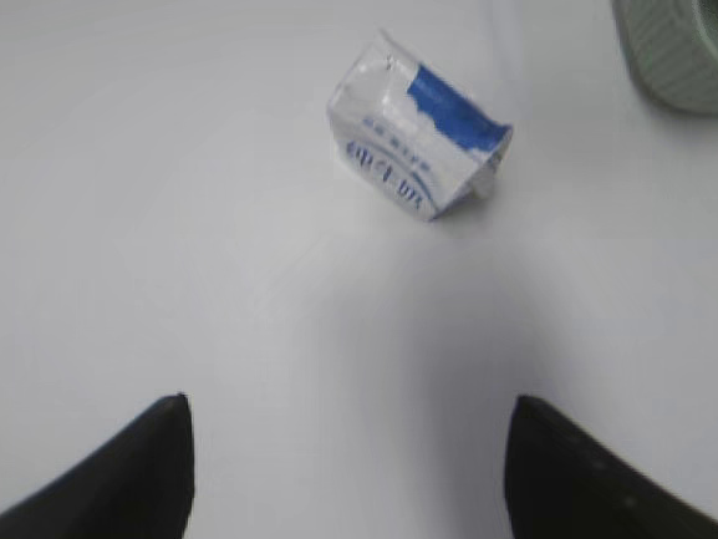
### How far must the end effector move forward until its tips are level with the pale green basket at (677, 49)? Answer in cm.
19.0 cm

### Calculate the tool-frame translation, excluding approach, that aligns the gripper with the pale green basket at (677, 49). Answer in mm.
147 mm to the right, 73 mm up

